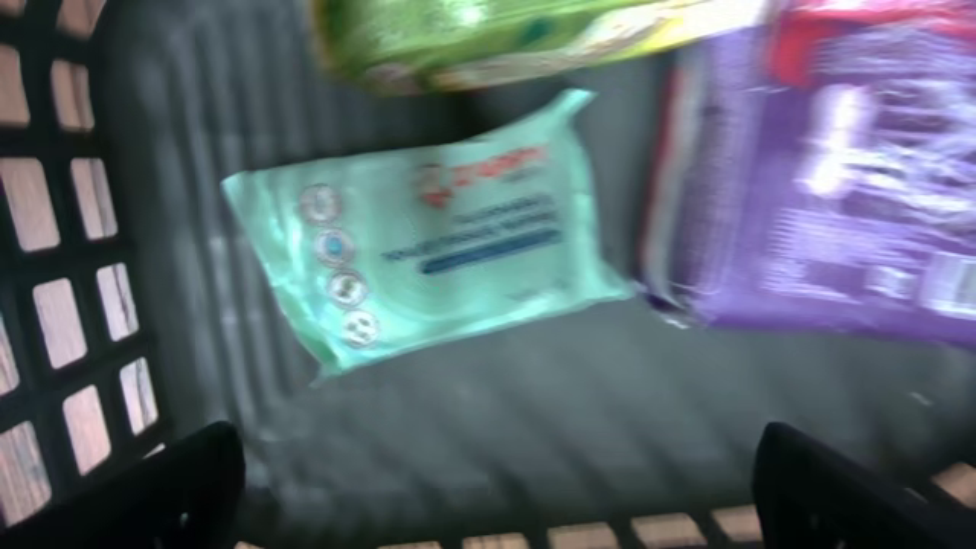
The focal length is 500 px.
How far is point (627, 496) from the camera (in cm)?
22.3
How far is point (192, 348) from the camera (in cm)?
19.8
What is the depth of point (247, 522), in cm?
21.2
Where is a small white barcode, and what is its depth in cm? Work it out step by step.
Pixel: (950, 276)
Opposite edges: (947, 315), (953, 256)
Size in the image = sqrt((953 - 947)**2 + (315 - 256)**2) = 59 px
Actual size ~ 1.8 cm
Depth = focal length * actual size / size in the image = 500 * 1.8 / 59 = 15.3 cm
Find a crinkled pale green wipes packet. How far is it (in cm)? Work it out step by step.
Pixel: (424, 244)
Opposite edges: (410, 150), (457, 337)
Size in the image = sqrt((457 - 410)**2 + (337 - 150)**2) = 193 px
Actual size ~ 6.8 cm
Depth = focal length * actual size / size in the image = 500 * 6.8 / 193 = 17.6 cm
